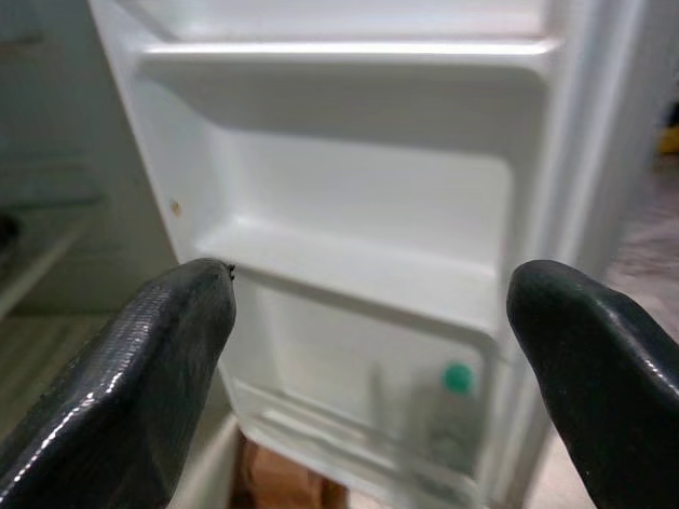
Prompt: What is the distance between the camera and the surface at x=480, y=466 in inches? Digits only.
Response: 18.5

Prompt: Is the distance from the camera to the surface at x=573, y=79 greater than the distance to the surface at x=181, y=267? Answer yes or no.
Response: Yes.

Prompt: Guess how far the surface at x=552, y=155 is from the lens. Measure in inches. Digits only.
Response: 10.5

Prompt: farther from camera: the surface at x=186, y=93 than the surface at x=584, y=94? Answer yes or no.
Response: Yes.

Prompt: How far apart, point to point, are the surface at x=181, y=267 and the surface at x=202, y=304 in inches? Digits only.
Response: 0.4

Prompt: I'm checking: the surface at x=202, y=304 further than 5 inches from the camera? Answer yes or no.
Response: No.

